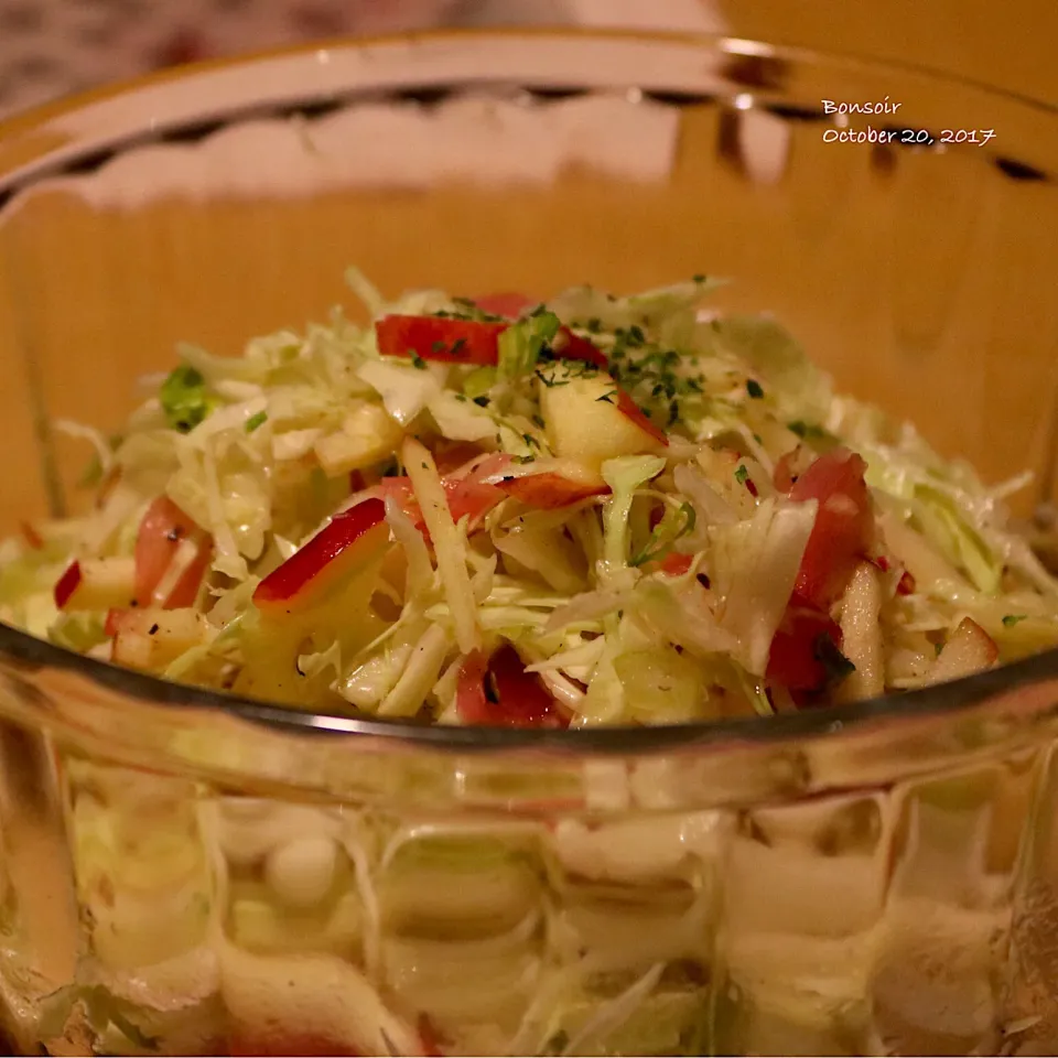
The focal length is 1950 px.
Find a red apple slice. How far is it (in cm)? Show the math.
Position in the image: (467, 342)
Endpoints: (375, 333), (604, 355)
Span in the image = sqrt((604 - 375)**2 + (355 - 333)**2) = 230 px
Real span ~ 3.9 cm
Depth = focal length * real span / span in the image = 1950 * 3.9 / 230 = 33.1 cm
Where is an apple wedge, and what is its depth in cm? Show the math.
Position in the image: (326, 560)
Endpoints: (261, 611), (385, 514)
Span in the image = sqrt((385 - 261)**2 + (611 - 514)**2) = 157 px
Real span ~ 2.3 cm
Depth = focal length * real span / span in the image = 1950 * 2.3 / 157 = 28.6 cm
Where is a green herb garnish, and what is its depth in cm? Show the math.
Position in the image: (184, 398)
Endpoints: (183, 364), (186, 432)
Span in the image = sqrt((186 - 183)**2 + (432 - 364)**2) = 68 px
Real span ~ 1.2 cm
Depth = focal length * real span / span in the image = 1950 * 1.2 / 68 = 34.4 cm
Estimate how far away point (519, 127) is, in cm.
41.7
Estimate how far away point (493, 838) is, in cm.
24.3
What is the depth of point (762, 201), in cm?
41.6
